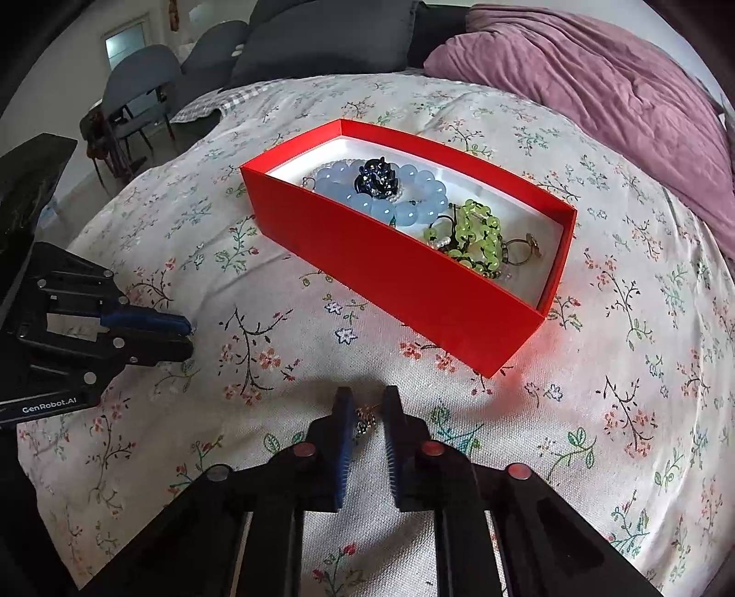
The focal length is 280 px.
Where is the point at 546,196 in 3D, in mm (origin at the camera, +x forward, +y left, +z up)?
(124, -99, 71)

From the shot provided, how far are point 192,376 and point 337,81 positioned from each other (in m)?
0.54

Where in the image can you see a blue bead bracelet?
(404,202)

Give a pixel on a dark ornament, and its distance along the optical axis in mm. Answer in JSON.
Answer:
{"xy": [378, 179], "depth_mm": 138}

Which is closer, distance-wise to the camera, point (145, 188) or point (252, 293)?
point (252, 293)

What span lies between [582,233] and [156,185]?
0.50 m

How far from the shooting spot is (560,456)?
96mm

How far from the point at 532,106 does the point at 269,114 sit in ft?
1.46

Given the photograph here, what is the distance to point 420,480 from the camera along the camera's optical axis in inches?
2.76

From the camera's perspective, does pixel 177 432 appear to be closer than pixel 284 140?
Yes

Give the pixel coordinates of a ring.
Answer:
(530, 243)

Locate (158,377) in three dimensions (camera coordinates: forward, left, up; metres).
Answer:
(0.127, 0.120, -0.031)

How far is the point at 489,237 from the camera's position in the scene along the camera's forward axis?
11.7 cm

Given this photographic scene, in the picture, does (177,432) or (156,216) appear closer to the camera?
(177,432)

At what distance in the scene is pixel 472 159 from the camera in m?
0.14

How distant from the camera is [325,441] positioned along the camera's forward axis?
3.30 inches

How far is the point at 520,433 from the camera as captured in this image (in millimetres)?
106

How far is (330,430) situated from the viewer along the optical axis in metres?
0.09

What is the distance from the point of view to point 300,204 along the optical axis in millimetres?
129

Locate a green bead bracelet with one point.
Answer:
(473,234)

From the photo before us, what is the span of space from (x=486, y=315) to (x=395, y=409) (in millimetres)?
49
